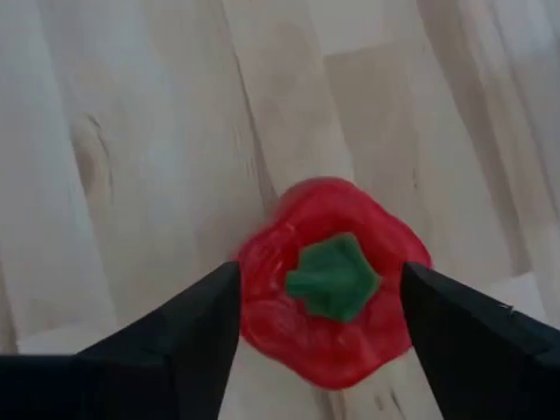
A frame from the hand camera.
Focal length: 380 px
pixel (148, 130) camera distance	7.7 in.
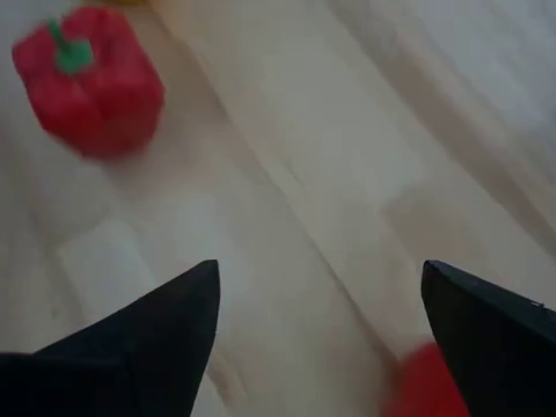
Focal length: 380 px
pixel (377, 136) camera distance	10.0 in.
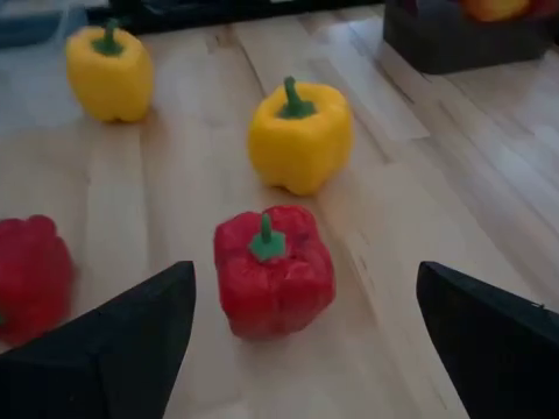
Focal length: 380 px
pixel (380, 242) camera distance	11.1 in.
